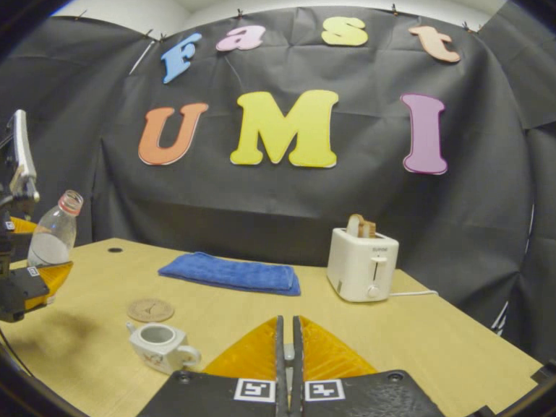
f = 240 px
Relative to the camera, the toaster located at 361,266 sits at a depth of 46.7cm.
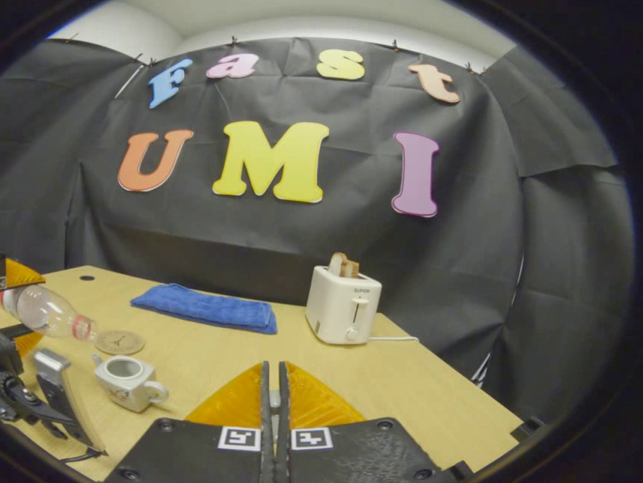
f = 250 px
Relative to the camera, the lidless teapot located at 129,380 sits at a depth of 14.5cm.
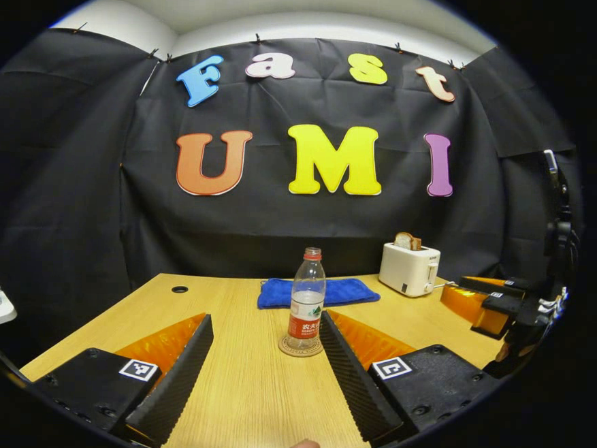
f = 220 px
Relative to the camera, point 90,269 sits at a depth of 47.1cm.
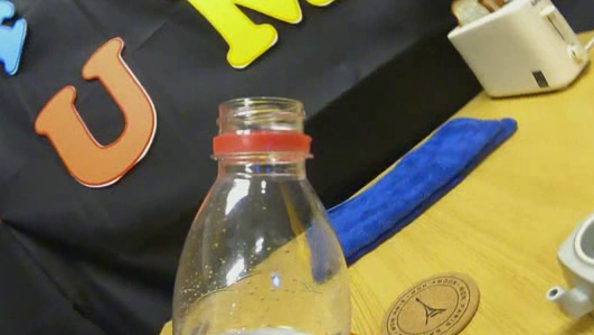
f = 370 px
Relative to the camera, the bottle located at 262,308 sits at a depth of 8.8cm.
